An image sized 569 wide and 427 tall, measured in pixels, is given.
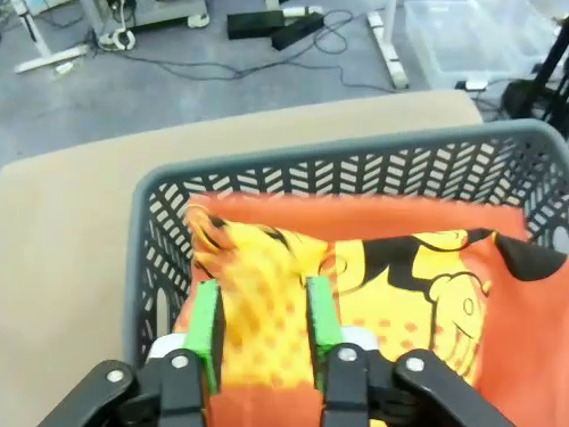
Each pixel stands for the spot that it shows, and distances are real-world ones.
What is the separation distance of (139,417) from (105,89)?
196.0cm

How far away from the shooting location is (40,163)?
44.7cm

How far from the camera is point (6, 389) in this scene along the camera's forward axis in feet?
1.04

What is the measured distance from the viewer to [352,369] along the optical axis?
0.10m

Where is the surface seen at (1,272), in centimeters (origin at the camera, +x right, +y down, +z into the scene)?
(-31.1, 6.8, 37.9)

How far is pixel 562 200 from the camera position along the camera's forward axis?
252 mm

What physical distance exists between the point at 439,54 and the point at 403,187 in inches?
64.28

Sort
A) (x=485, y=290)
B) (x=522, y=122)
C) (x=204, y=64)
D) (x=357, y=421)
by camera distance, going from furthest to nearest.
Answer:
(x=204, y=64), (x=522, y=122), (x=485, y=290), (x=357, y=421)

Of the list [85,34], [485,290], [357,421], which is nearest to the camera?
[357,421]

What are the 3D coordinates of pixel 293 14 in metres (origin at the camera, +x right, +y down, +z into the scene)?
(0.043, -0.965, 1.852)

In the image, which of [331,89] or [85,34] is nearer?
[331,89]

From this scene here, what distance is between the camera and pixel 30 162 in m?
0.45

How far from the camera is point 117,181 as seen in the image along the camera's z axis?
0.42 meters

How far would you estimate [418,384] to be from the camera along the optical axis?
0.291 ft

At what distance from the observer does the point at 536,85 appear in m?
1.11

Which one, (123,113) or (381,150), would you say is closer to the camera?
(381,150)

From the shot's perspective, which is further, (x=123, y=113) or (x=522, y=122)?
(x=123, y=113)

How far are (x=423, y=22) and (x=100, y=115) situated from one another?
1558 mm

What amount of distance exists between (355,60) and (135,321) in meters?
1.71

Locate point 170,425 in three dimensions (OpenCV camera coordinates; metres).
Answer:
(-0.025, 0.046, 0.080)

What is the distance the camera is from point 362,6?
6.309 feet

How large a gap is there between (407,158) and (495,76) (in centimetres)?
147.1

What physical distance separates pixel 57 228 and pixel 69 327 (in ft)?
0.37
